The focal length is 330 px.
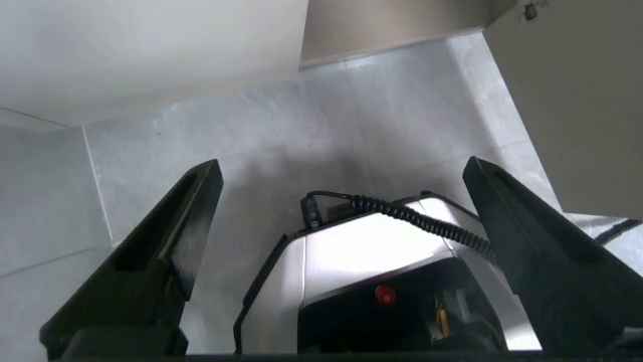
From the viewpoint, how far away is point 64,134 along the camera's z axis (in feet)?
1.93

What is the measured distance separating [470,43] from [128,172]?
797 millimetres

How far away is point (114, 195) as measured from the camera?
25.81 inches

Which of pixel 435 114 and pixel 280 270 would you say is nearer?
pixel 280 270

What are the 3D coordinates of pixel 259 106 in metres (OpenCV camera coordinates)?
(-0.125, -0.164, 0.690)

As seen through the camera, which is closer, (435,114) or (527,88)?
(527,88)

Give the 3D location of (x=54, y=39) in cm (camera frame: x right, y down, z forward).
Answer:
(-24.7, -13.4, 30.2)

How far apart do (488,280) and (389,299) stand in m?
0.15

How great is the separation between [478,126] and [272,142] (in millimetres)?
468

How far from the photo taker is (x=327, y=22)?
0.55m

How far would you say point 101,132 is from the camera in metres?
0.65

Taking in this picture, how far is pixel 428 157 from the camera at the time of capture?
2.389 ft

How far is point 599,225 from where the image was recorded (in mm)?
768

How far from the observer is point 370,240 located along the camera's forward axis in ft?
1.57

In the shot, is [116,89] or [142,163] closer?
[116,89]

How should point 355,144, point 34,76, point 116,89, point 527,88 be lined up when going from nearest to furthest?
point 34,76 < point 116,89 < point 527,88 < point 355,144

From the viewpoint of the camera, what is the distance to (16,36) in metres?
0.28

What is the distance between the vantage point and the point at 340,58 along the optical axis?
57.6 cm

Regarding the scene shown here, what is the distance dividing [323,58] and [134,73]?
290 mm

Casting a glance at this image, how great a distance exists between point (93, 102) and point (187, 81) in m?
0.13

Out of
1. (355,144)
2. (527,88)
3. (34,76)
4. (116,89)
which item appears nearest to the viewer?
(34,76)

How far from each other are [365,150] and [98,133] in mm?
546

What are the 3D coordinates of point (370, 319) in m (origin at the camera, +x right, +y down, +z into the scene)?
(0.080, 0.211, 0.507)
